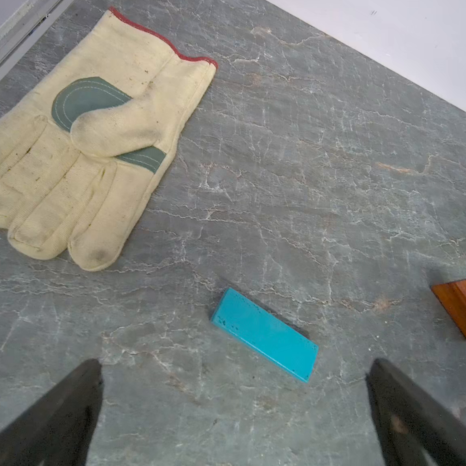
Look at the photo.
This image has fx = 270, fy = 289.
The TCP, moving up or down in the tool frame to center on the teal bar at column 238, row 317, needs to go 3.0 inches down.
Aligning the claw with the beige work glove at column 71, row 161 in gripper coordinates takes 5.2 inches to the left and 1.0 inches up.
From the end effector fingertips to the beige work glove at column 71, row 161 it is 8.4 inches.
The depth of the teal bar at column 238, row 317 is 8.7 inches.
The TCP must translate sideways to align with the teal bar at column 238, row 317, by 0.3 inches to the right.
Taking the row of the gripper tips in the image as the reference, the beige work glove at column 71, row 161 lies above it.
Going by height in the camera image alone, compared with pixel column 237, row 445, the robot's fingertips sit higher.
